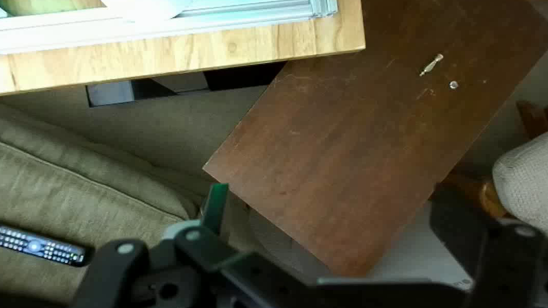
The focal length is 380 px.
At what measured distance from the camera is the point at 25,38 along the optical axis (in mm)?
477

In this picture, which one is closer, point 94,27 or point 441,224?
point 441,224

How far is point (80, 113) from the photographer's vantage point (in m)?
1.180

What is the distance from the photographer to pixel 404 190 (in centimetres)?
74.0

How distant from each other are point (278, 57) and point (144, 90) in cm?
65.5

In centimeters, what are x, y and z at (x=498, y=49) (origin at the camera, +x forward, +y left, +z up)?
(72.0, -41.8, 19.6)

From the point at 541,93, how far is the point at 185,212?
1.187m

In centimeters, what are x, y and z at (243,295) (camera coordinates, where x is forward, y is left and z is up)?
(8.5, 0.7, -3.2)

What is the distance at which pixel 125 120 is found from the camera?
3.938ft

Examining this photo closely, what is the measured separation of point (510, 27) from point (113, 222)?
2.899 ft

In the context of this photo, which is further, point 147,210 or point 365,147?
point 147,210

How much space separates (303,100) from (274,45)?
18.3 cm

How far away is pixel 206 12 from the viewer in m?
0.500

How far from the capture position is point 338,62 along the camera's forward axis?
2.272 feet

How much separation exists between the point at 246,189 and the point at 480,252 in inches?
23.29

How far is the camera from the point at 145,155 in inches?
48.09

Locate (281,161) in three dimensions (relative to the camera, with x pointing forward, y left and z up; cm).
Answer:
(70.6, -1.4, -1.5)

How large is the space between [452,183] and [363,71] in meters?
0.555

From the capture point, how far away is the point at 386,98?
710 mm

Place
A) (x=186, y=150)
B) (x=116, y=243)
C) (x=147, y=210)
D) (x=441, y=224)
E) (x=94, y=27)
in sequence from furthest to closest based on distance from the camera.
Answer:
(x=186, y=150)
(x=147, y=210)
(x=94, y=27)
(x=441, y=224)
(x=116, y=243)

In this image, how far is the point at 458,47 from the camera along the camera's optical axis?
28.00 inches

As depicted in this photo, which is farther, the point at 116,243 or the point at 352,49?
the point at 352,49

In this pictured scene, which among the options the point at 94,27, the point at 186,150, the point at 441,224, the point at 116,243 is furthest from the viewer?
the point at 186,150
